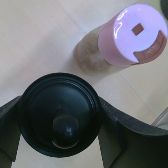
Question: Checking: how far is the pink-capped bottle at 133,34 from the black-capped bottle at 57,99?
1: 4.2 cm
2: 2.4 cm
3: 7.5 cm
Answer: 3: 7.5 cm

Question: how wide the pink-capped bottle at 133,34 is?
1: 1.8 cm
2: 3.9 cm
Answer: 2: 3.9 cm

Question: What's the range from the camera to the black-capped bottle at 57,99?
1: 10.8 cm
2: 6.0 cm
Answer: 1: 10.8 cm

